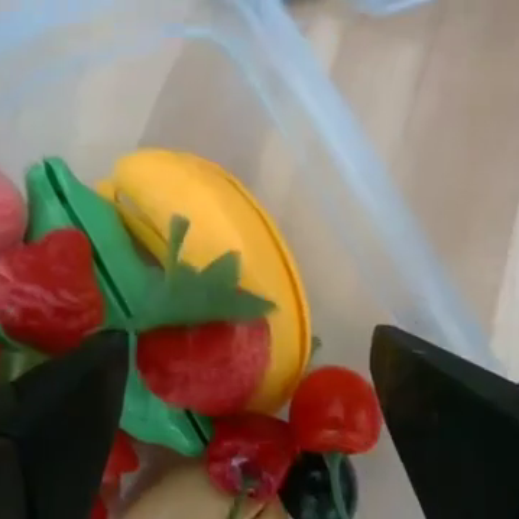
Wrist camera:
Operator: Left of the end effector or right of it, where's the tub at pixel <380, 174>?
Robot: right
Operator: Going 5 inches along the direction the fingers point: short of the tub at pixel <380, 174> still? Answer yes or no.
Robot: No.
